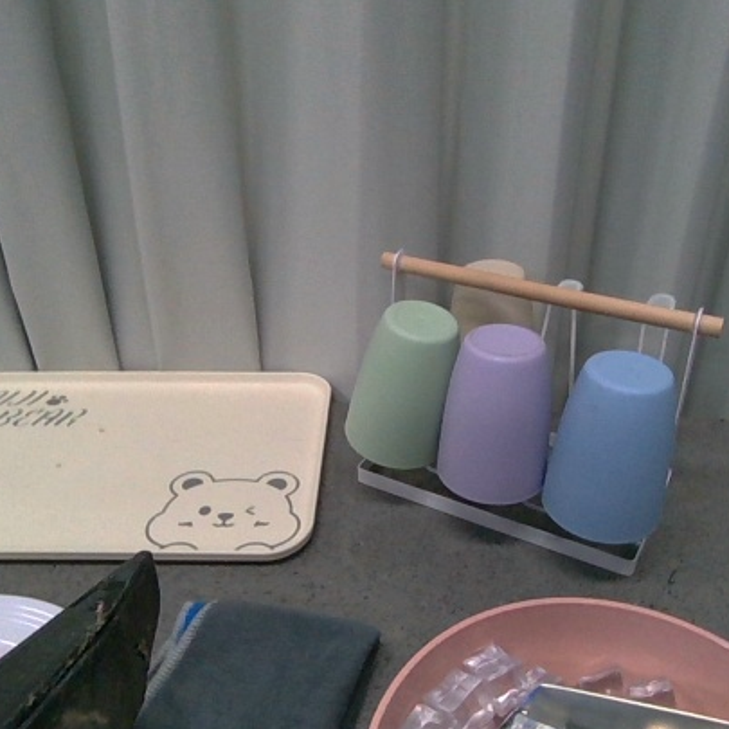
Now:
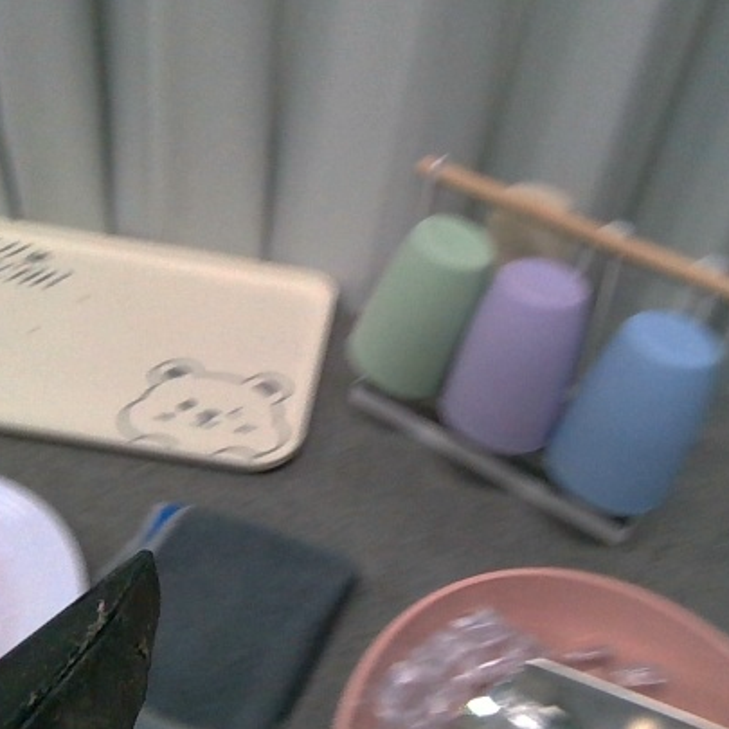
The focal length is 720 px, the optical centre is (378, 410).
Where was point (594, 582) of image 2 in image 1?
[590, 603]
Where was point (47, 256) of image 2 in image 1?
[63, 399]
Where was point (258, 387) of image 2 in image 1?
[268, 485]
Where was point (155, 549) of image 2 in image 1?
[188, 645]
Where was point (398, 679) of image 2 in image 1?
[419, 722]
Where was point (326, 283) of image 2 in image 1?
[316, 381]
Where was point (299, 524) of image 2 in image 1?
[322, 604]
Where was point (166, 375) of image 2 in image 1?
[183, 487]
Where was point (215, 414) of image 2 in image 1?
[231, 515]
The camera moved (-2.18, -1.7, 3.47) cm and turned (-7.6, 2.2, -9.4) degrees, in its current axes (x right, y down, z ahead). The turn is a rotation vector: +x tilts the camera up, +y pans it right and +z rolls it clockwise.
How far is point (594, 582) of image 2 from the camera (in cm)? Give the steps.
In image 1: (590, 603)
Lens distortion: small
Corrected for the turn = (590, 603) rotated by (7.6, -2.2, 9.4) degrees = (529, 531)
Parallax in x = 529 − 594 = -65 px
Pixels from centre = 529 − 378 = 151 px
Depth = (focal length × move right − pixels from centre × move ahead) / parallax = (720 × (-2.18) − 151 × 3.47) / (-65) = (-1569.6 − 523.97) / (-65) = -2093.57 / (-65) = 32.2 cm
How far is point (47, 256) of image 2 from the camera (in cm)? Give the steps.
In image 1: (63, 399)
Lens distortion: small
Corrected for the turn = (63, 399) rotated by (7.6, -2.2, 9.4) degrees = (38, 246)
Parallax in y = 246 − 256 = -10 px
Pixels from centre = 246 − 410 = -164 px
Depth = (focal length × move down − pixels from centre × move ahead) / parallax = (720 × (-1.7) − (-164) × 3.47) / (-10) = (-1224 − (-569.08)) / (-10) = -654.92 / (-10) = 65.5 cm
